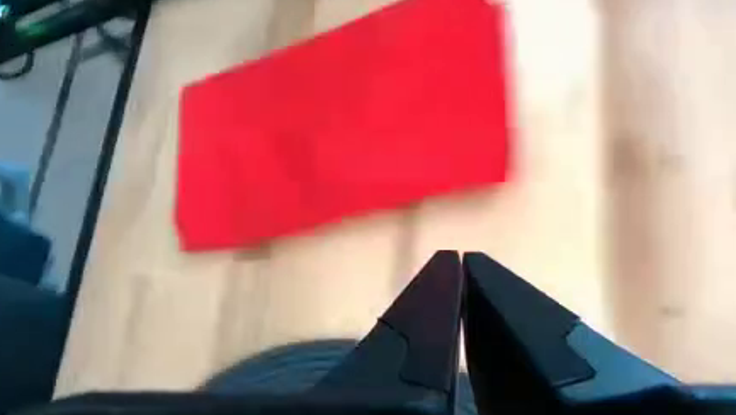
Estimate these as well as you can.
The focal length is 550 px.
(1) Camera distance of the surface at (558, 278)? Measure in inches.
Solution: 9.3 inches.
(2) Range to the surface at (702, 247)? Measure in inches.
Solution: 8.2 inches.
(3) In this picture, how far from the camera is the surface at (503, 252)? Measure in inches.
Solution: 10.0 inches.
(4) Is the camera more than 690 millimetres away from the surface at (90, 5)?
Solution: No.
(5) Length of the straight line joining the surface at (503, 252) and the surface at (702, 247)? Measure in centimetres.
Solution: 8.4 centimetres.
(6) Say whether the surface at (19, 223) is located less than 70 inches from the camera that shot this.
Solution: Yes.
